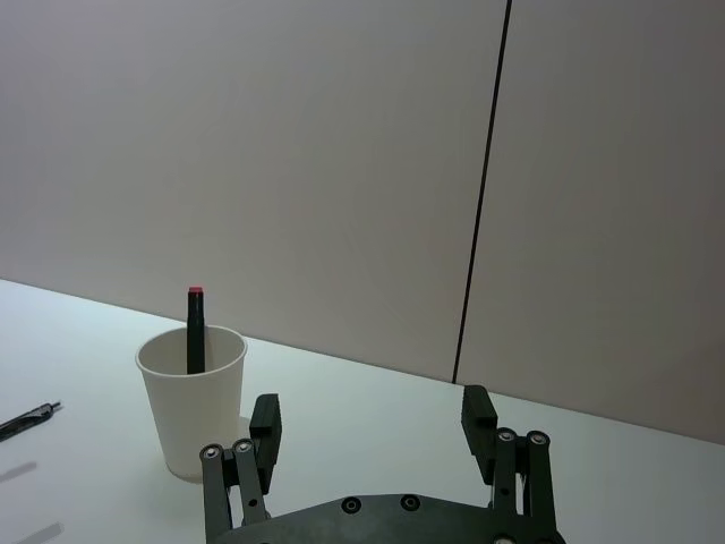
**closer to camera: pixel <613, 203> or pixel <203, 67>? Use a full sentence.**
Weighing pixel <613, 203> against pixel <203, 67> for camera distance, the nearer is pixel <613, 203>.

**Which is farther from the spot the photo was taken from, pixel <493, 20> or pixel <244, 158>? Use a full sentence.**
Between pixel <493, 20> and pixel <244, 158>, the one lying at greater depth is pixel <244, 158>.

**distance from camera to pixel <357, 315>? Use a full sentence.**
Looking through the camera, pixel <357, 315> is about 568 millimeters away.

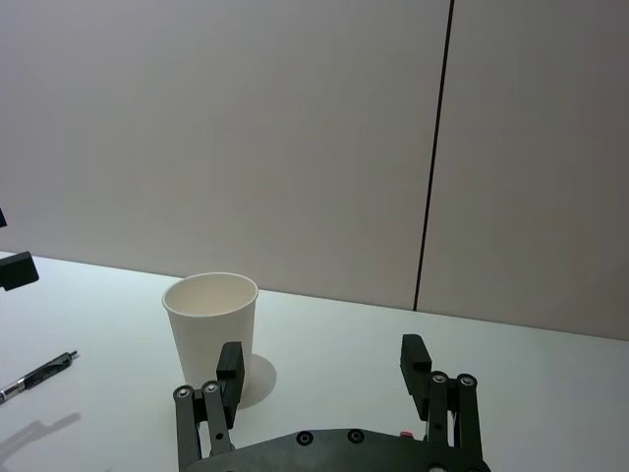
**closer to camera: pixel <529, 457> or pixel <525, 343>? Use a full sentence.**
Weighing pixel <529, 457> against pixel <525, 343> for camera distance, the nearer is pixel <529, 457>.

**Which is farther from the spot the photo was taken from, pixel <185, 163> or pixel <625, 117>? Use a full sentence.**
Between pixel <185, 163> and pixel <625, 117>, the one lying at greater depth is pixel <185, 163>.

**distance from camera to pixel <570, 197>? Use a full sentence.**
Looking through the camera, pixel <570, 197> is about 449 millimeters away.

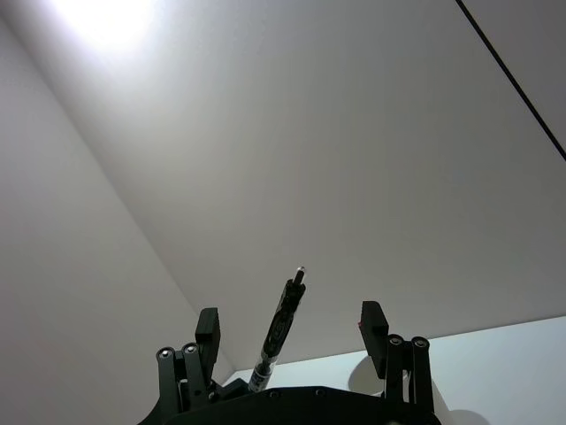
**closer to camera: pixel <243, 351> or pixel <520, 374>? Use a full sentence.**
Weighing pixel <243, 351> against pixel <520, 374> for camera distance, the nearer is pixel <520, 374>.

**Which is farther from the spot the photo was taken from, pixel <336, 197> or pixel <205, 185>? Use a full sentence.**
Between pixel <336, 197> and pixel <205, 185>, the one lying at greater depth is pixel <205, 185>.

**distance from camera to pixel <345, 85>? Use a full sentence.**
Looking through the camera, pixel <345, 85> is about 494 millimeters away.

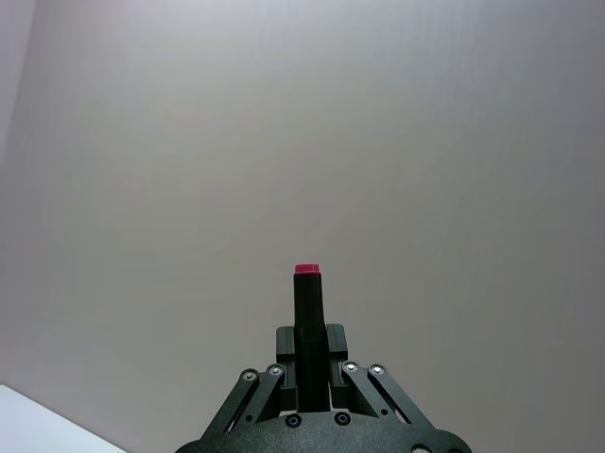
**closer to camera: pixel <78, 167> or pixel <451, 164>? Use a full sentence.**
Weighing pixel <78, 167> against pixel <451, 164> for camera distance, the nearer is pixel <451, 164>.

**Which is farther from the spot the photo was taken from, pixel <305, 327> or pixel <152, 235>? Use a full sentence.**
Between pixel <305, 327> and pixel <152, 235>, the one lying at greater depth is pixel <152, 235>.

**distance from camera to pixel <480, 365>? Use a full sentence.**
Looking through the camera, pixel <480, 365> is about 324 millimeters away.

